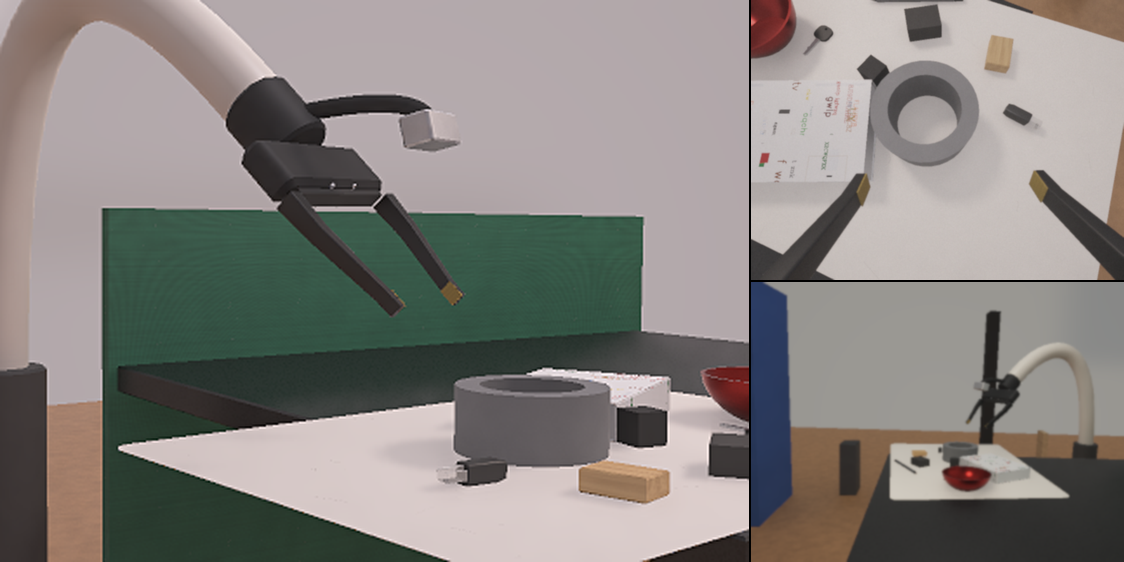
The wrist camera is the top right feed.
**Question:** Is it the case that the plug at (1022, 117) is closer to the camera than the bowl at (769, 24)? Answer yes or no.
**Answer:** yes

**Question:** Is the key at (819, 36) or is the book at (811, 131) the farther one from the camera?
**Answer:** the key

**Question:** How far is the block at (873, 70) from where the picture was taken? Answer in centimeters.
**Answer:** 21.8 cm

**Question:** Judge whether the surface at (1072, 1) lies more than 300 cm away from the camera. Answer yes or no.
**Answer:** no

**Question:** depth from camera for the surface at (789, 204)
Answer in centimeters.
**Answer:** 20.7 cm

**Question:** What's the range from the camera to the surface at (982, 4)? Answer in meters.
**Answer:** 0.273 m

